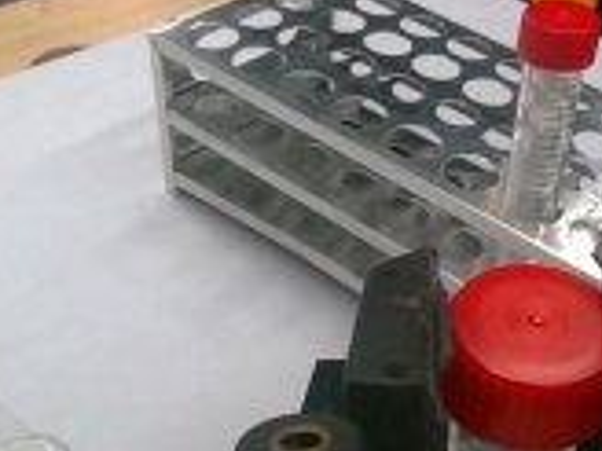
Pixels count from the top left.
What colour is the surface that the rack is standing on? The surface under the rack is white or pale grey.
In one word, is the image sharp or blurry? Blurry
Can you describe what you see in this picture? I see a metal rack with rows of round holes on a pale surface, a clear tube with a screw cap standing in it, and another capped tube beside a dark gripper part in the foreground.
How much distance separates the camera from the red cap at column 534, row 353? 82 millimetres
